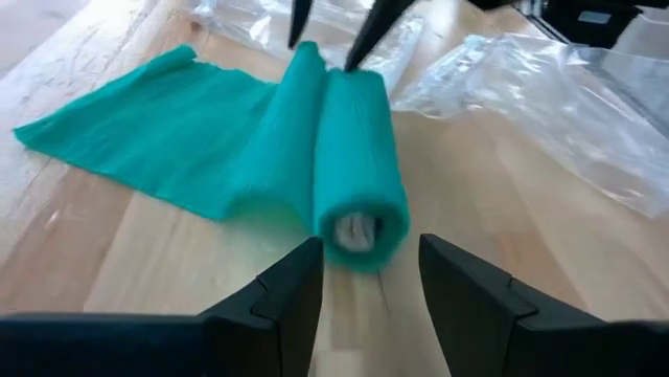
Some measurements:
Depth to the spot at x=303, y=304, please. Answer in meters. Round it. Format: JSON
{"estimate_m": 0.07}
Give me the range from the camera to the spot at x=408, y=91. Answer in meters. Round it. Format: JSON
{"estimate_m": 0.22}
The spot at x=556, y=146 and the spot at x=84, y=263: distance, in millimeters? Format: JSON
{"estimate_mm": 248}
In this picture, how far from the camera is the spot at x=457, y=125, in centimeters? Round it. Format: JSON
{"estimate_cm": 21}
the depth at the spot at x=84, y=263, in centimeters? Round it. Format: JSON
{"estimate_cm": 12}
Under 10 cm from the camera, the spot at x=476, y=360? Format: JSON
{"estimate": true}
